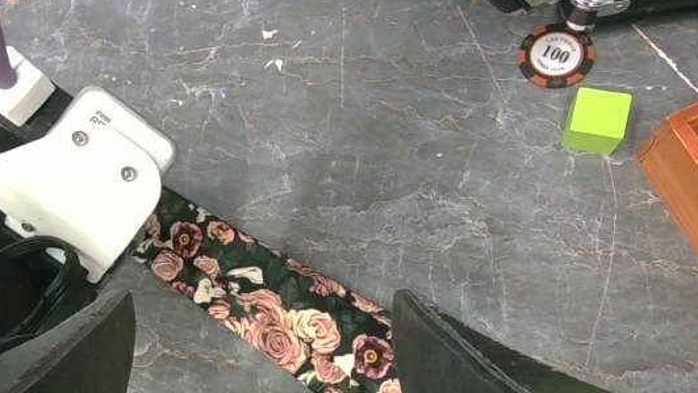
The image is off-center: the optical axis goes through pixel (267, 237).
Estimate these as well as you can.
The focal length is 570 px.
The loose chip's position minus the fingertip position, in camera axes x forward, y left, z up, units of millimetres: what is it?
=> (172, -165, 121)
